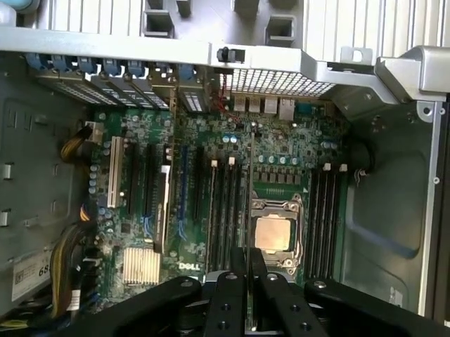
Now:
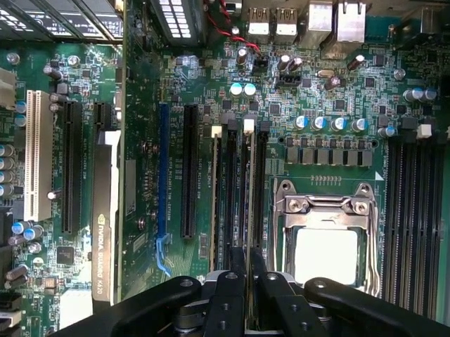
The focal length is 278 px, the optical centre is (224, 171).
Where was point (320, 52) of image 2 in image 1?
[274, 119]
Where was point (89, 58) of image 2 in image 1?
[144, 117]
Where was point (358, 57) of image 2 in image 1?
[293, 124]
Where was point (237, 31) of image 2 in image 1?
[227, 108]
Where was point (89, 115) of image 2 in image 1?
[143, 149]
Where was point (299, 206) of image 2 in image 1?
[258, 205]
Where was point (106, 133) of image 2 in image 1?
[163, 166]
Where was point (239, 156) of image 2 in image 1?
[226, 176]
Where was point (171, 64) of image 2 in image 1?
[190, 123]
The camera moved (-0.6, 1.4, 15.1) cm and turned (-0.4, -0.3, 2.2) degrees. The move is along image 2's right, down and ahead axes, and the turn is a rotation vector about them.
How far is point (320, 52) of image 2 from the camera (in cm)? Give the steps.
In image 1: (274, 119)
Lens distortion: small
Corrected for the turn = (274, 119) rotated by (0.4, 0.3, -2.2) degrees = (273, 115)
Parallax in y = 115 − 52 = 63 px
Pixels from centre = 115 − 171 = -56 px
Depth = (focal length × move down − pixels from centre × move ahead) / parallax = (278 × 1.4 − (-56) × 15.1) / 63 = (389.2 − (-845.6)) / 63 = 1234.8 / 63 = 19.6 cm
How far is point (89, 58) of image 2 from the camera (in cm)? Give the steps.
In image 1: (144, 117)
Lens distortion: small
Corrected for the turn = (144, 117) rotated by (0.4, 0.3, -2.2) degrees = (143, 118)
Parallax in y = 118 − 58 = 60 px
Pixels from centre = 118 − 171 = -53 px
Depth = (focal length × move down − pixels from centre × move ahead) / parallax = (278 × 1.4 − (-53) × 15.1) / 60 = (389.2 − (-800.3)) / 60 = 1189.5 / 60 = 19.8 cm
